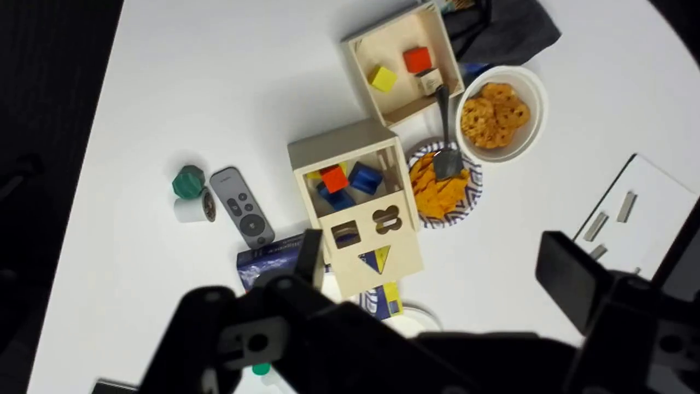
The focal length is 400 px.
[request] What's the depth of the remote at pixel column 241, row 207 in this frame? Tell me briefly.
[reply] Around 0.629 meters.
[request] When you look at this picture and think about how far things are from the camera, which would you say is nearer, the spot at pixel column 59, row 324 or the spot at pixel column 36, row 183? Answer in a sentence.
[reply] The spot at pixel column 59, row 324 is the nearer one.
[request] Has the spot at pixel column 493, row 136 got more than 0.8 meters of space between it and the camera? (yes/no)
[reply] No.
[request] between the spot at pixel column 311, row 97 and the spot at pixel column 648, row 245 which is further from camera
Answer in a sentence.
[reply] The more distant is the spot at pixel column 648, row 245.
[request] distance from the remote at pixel column 241, row 207 to the spot at pixel column 36, row 183? Tell me briefly.
[reply] Just about 1.030 meters.
[request] Please report the distance between the lens and the spot at pixel column 524, row 224. Tell me briefly.
[reply] Somewhere near 0.756 meters.
[request] does the camera sit more than 0.3 meters from the spot at pixel column 624, row 172
(yes/no)
[reply] Yes.
[request] Please compute the straight-line distance between the spot at pixel column 59, row 324 and the spot at pixel column 493, row 136. Tell me briefly.
[reply] Approximately 0.755 meters.
